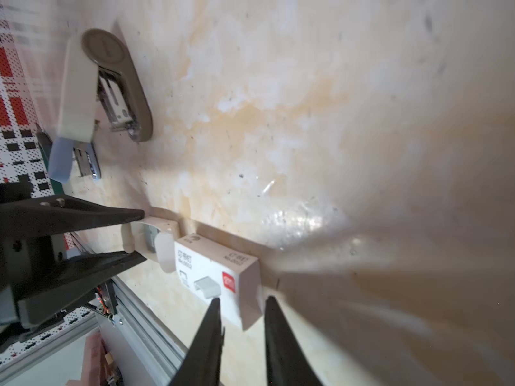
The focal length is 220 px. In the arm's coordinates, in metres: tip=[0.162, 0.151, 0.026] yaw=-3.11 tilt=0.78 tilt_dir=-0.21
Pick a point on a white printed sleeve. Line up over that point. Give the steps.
White printed sleeve: at (214, 273)
Spot straight below the gripper: (264, 287)
Error right in the image: about -0.019 m
Error up in the image: about 0.007 m
Image right, in the arm's axes = (cos(yaw), sin(yaw)) = (cos(-3.11), sin(-3.11)) = (-1.000, -0.032)
Image up, in the arm's axes = (-sin(yaw), cos(yaw)) = (0.032, -1.000)
Move = error right * image right + error up * image up = -0.019 * (-1.000, -0.032) + 0.007 * (0.032, -1.000) = (0.019, -0.006) m
Target = tip + move = (0.162, 0.151) + (0.019, -0.006) = (0.181, 0.145) m
Distance to move = sqrt(0.019^2 + (-0.006)^2) = 0.01992 m
Lined up already (within 0.02 m)? 0.01992 < 0.02, so yes
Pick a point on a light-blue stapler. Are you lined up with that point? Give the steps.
Light-blue stapler: at (62, 160)
Spot straight below the gripper: (264, 287)
Error right in the image: about -0.255 m
Error up in the image: about 0.034 m
Image right, in the arm's axes = (cos(yaw), sin(yaw)) = (cos(-3.11), sin(-3.11)) = (-1.000, -0.032)
Image up, in the arm's axes = (-sin(yaw), cos(yaw)) = (0.032, -1.000)
Move = error right * image right + error up * image up = -0.255 * (-1.000, -0.032) + 0.034 * (0.032, -1.000) = (0.256, -0.026) m
Target = tip + move = (0.162, 0.151) + (0.256, -0.026) = (0.418, 0.125) m
Distance to move = sqrt(0.256^2 + (-0.026)^2) = 0.257 m
Lined up (within 0.02 m)? 0.257 >= 0.02, so no
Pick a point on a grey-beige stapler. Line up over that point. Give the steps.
Grey-beige stapler: at (101, 87)
Spot straight below the gripper: (264, 287)
Error right in the image: about -0.117 m
Error up in the image: about 0.094 m
Image right, in the arm's axes = (cos(yaw), sin(yaw)) = (cos(-3.11), sin(-3.11)) = (-1.000, -0.032)
Image up, in the arm's axes = (-sin(yaw), cos(yaw)) = (0.032, -1.000)
Move = error right * image right + error up * image up = -0.117 * (-1.000, -0.032) + 0.094 * (0.032, -1.000) = (0.120, -0.090) m
Target = tip + move = (0.162, 0.151) + (0.120, -0.090) = (0.282, 0.061) m
Distance to move = sqrt(0.120^2 + (-0.090)^2) = 0.150 m
Lined up already (within 0.02 m)? 0.150 >= 0.02, so no
